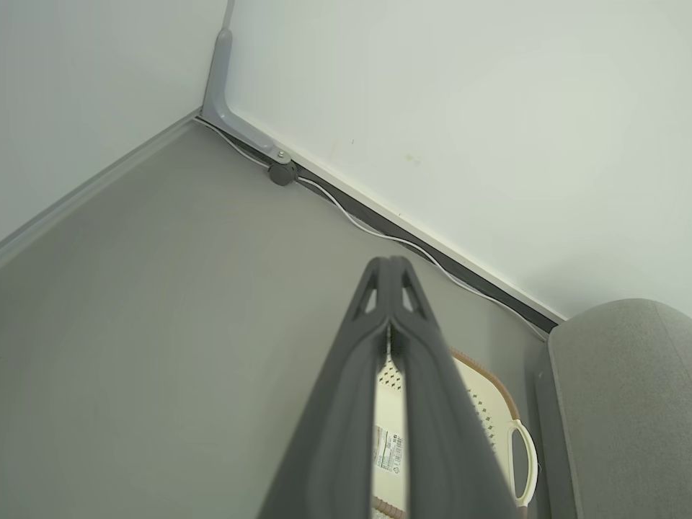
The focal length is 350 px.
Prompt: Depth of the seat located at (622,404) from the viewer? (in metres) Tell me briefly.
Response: Measured from the camera, the seat located at (622,404) is 0.480 metres away.

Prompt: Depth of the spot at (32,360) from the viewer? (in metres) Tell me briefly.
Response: Measured from the camera, the spot at (32,360) is 0.395 metres away.

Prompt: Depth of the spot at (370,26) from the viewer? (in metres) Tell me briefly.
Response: Measured from the camera, the spot at (370,26) is 0.531 metres away.

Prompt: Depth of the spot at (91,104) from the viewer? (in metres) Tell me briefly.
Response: Measured from the camera, the spot at (91,104) is 0.407 metres away.

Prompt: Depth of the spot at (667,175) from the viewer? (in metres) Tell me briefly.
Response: Measured from the camera, the spot at (667,175) is 0.545 metres away.

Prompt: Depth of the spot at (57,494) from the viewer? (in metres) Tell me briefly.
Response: Measured from the camera, the spot at (57,494) is 0.344 metres away.

